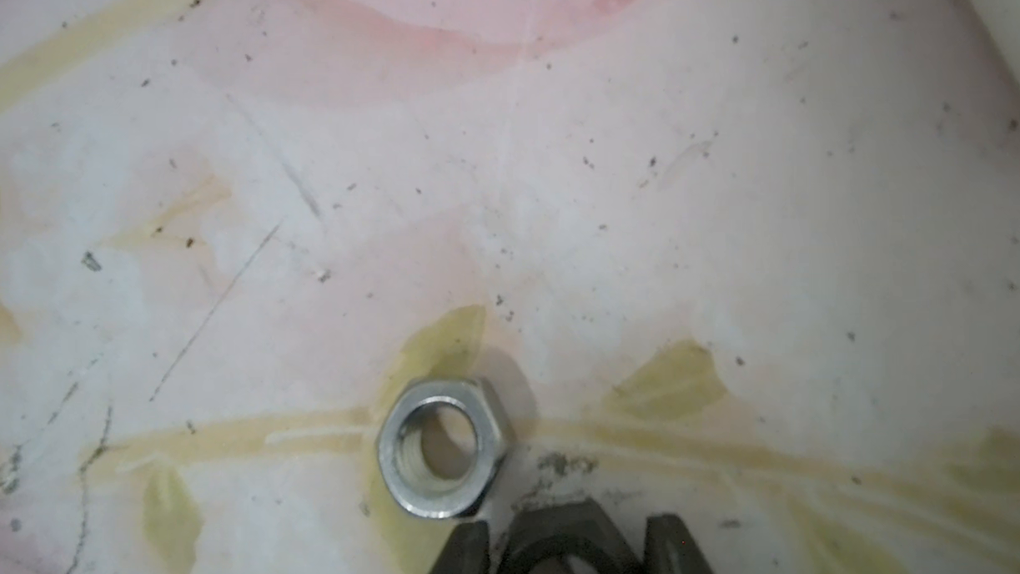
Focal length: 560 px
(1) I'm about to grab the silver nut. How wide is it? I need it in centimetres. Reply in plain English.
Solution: Close to 2.3 centimeters.
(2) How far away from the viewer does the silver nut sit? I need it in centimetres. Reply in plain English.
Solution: Roughly 9.8 centimeters.
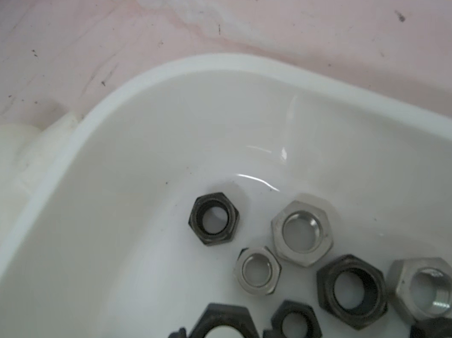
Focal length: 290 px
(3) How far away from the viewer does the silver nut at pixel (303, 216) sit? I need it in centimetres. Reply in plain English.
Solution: Roughly 12.8 centimeters.
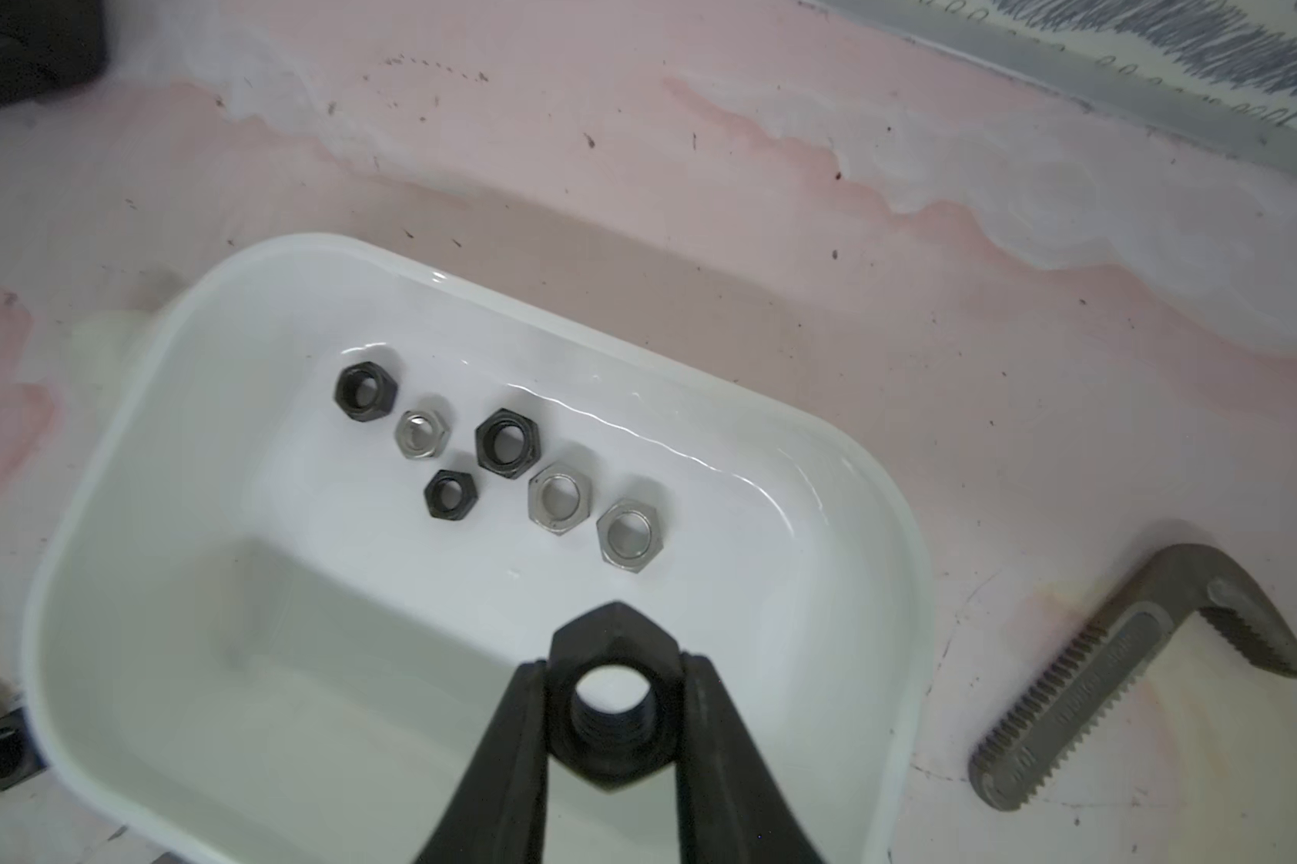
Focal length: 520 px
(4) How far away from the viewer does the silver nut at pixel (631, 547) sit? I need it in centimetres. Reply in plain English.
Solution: Roughly 20.6 centimeters.
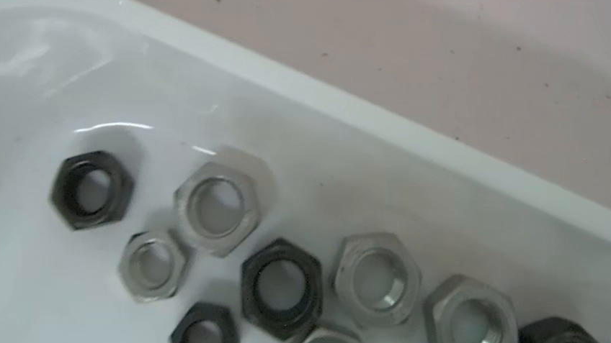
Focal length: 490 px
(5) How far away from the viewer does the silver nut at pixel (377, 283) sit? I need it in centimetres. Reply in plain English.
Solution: Roughly 15.1 centimeters.
